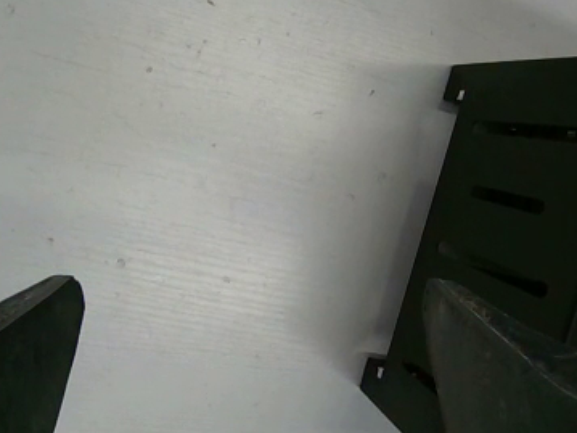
**What's the spatial distance between the point at (484, 57) and the point at (113, 401) (inches)?**
10.7 inches

**Distance of the point at (302, 169) from the lens (inches)?**
12.9 inches

**For this image, is the black rack less than 20 inches away from the camera? If it isn't there, say "can't see it".**
yes

